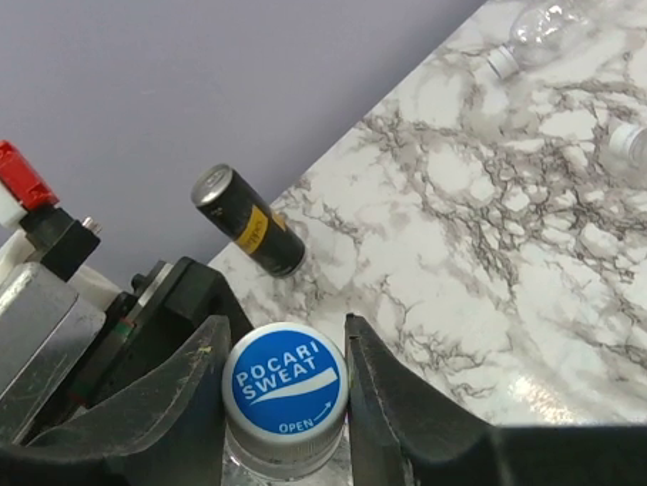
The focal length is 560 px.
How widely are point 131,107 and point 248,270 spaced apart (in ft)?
0.785

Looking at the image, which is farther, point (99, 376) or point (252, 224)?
point (252, 224)

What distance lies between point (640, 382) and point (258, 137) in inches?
20.82

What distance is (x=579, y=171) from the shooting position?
517mm

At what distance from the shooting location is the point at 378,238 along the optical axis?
2.001 ft

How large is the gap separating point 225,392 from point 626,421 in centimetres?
35.2

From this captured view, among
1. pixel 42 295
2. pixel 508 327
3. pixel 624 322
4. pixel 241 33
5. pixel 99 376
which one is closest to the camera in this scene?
pixel 42 295

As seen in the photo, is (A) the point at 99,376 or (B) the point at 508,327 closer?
(A) the point at 99,376

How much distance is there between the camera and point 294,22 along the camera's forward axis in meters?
0.697

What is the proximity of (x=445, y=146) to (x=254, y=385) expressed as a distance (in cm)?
55.3

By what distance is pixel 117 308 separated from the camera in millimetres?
190

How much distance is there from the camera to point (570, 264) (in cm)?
46.9

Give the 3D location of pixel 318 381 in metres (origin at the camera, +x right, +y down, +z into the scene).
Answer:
(-0.001, 0.031, 0.126)

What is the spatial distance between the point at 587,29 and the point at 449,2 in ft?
0.730

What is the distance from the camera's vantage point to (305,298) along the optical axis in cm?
61.9

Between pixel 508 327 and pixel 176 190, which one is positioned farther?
pixel 176 190

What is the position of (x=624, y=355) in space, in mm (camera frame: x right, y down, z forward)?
(217, 81, 403)

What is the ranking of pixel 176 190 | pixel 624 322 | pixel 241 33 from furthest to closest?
pixel 176 190 → pixel 241 33 → pixel 624 322

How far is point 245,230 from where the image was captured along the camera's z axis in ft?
1.940

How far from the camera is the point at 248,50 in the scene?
68.8 centimetres

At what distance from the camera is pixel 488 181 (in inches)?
22.51

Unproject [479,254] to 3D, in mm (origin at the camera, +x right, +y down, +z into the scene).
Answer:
(145, 11, 525)

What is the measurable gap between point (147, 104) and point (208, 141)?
0.295 ft
